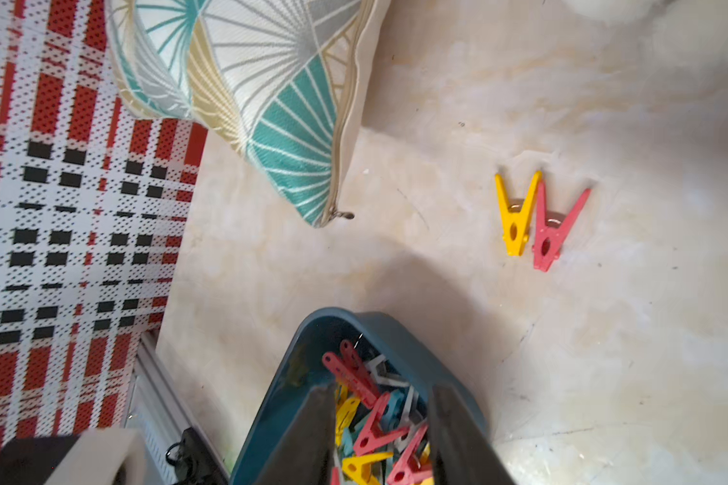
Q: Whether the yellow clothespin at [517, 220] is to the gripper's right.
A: Yes.
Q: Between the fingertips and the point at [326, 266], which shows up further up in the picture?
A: The point at [326, 266].
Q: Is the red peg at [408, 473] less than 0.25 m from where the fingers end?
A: Yes.
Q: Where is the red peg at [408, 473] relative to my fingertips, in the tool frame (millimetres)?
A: Right: 18 mm, down: 166 mm and forward: 74 mm.
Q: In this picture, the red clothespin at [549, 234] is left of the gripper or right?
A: Right.
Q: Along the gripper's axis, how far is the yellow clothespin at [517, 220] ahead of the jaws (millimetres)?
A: 136 mm.
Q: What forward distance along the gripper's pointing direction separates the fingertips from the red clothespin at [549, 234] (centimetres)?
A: 12 cm.
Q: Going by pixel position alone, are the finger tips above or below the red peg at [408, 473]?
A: Above.
